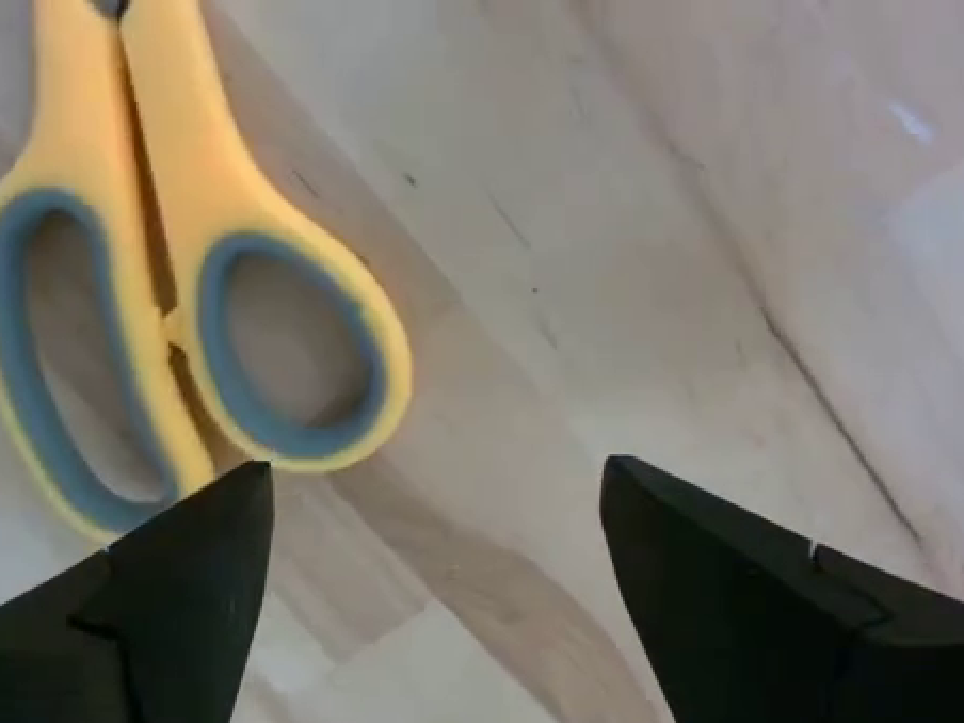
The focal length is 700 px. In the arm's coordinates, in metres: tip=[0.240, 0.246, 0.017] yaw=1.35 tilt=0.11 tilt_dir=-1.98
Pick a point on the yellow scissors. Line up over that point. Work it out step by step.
Yellow scissors: pixel (122, 56)
Where the gripper would land: (457, 419)
Offset right in the image ≈ -0.056 m
Offset up in the image ≈ 0.065 m
Image right, in the arm's axes = (cos(yaw), sin(yaw)) = (cos(1.35), sin(1.35)) = (0.219, 0.976)
Image up, in the arm's axes = (-sin(yaw), cos(yaw)) = (-0.976, 0.219)
Move = offset right × image right + offset up × image up = -0.056 × (0.219, 0.976) + 0.065 × (-0.976, 0.219) = (-0.076, -0.040) m
Target = tip + move = (0.240, 0.246) + (-0.076, -0.040) = (0.164, 0.206) m
Length of the move = √((-0.076)² + (-0.040)²) = 0.086 m
Lined up to begin with (within 0.02 m)? 0.086 ≥ 0.02, so no
